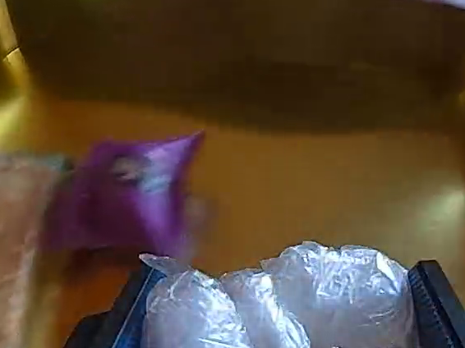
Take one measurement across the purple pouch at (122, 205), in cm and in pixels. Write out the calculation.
Real size: about 4.1 cm
Edge pixels: (120, 251), (127, 141)
Apparent size = sqrt((127 - 120)^2 + (251 - 141)^2) = 110 px
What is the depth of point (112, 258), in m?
0.185
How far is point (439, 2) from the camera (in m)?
0.241
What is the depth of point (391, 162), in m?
0.235
